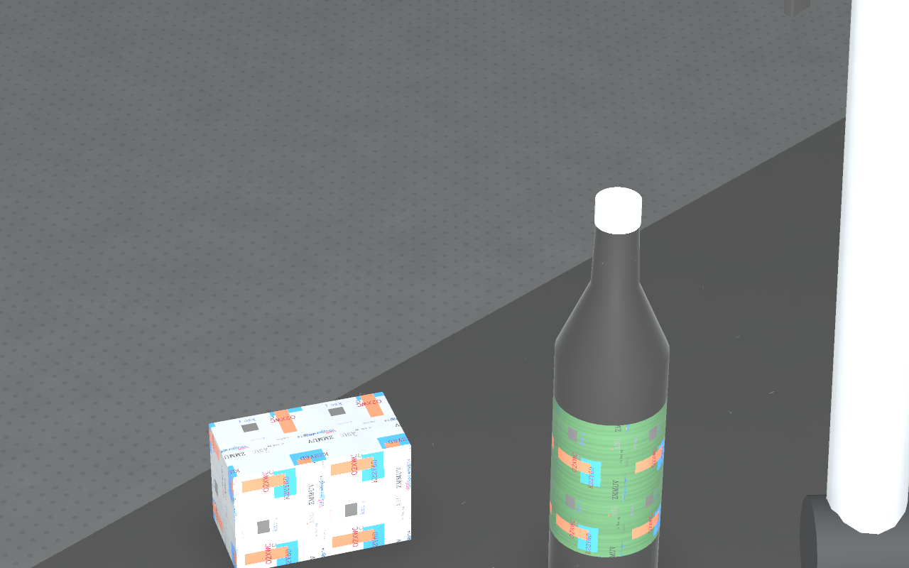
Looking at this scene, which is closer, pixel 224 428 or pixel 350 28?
pixel 224 428

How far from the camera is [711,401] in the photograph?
2.173 meters

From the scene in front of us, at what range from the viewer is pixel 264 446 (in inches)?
77.98

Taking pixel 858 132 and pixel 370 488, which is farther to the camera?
pixel 370 488

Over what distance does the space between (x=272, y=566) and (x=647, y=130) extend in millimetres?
2101

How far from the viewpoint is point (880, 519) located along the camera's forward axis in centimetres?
180.8

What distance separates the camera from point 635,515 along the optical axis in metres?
1.938

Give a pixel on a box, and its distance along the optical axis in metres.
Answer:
(311, 481), 1.974 metres

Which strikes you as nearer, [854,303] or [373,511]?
[854,303]

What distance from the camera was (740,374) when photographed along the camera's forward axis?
7.229 ft

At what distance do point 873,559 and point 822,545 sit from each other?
0.108ft

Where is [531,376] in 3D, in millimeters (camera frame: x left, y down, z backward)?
(-59, 71, -2199)

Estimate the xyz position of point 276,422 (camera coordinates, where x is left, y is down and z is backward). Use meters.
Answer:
(0.124, 0.097, -2.005)

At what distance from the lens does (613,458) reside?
1.906 m

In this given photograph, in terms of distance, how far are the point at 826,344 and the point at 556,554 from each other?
0.369 meters

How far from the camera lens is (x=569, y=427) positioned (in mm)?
1907

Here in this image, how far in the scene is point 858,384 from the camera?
177.6 cm

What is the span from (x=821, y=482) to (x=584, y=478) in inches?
9.75
